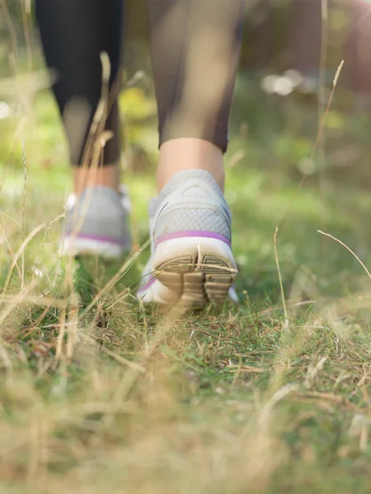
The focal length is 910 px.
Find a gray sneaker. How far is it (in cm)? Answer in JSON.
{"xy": [189, 244], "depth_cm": 81.6}
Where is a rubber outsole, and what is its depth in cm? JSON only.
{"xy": [199, 272], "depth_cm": 83.3}
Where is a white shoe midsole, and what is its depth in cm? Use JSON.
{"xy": [192, 249], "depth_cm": 81.4}
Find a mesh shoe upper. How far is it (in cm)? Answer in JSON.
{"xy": [190, 207], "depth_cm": 83.8}
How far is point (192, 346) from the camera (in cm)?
76.8
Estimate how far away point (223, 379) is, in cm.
71.3
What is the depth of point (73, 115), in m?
1.099
